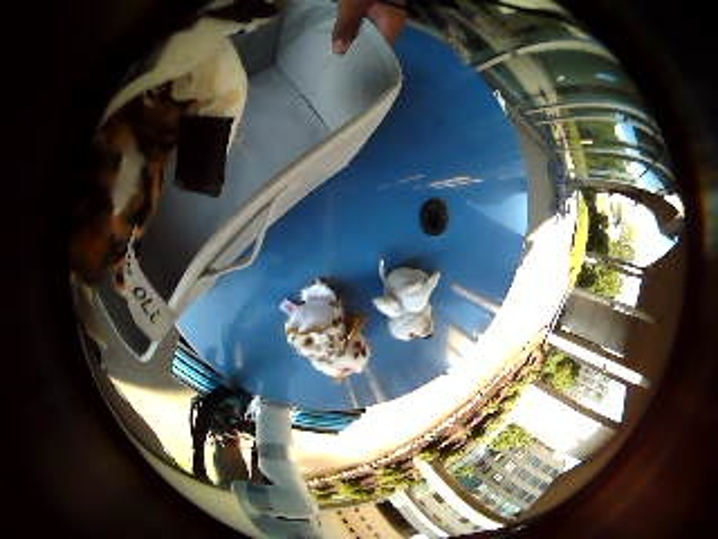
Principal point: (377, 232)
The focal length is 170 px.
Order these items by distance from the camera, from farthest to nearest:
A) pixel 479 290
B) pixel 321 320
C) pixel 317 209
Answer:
pixel 479 290
pixel 317 209
pixel 321 320

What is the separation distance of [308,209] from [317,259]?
0.074 metres

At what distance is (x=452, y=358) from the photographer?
18.54 inches

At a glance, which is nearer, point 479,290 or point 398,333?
point 398,333

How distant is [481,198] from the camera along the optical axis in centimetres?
36.6

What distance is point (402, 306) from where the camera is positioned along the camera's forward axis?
254 millimetres

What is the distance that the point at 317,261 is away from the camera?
0.247 meters

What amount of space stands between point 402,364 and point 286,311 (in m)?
0.319

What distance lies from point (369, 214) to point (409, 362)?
38.0 centimetres

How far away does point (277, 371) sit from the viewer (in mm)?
248

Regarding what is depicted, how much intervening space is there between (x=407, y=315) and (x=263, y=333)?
24.3 cm

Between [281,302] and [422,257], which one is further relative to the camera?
[422,257]

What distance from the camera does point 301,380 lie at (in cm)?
27.1

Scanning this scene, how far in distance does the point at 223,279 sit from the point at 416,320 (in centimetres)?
30.9

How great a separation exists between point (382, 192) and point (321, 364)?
0.923 feet

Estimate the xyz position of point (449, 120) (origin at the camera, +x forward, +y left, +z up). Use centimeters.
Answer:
(29.2, -16.4, 28.3)

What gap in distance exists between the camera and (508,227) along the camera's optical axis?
0.445 m

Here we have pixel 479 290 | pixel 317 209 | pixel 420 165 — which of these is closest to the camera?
pixel 317 209

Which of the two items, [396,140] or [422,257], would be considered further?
[422,257]

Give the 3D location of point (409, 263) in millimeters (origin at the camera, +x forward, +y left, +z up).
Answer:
(313, -64, -28)

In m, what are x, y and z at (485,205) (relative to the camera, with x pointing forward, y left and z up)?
(0.377, -0.284, 0.112)

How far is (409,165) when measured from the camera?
27.6cm

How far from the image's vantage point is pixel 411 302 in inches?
9.87
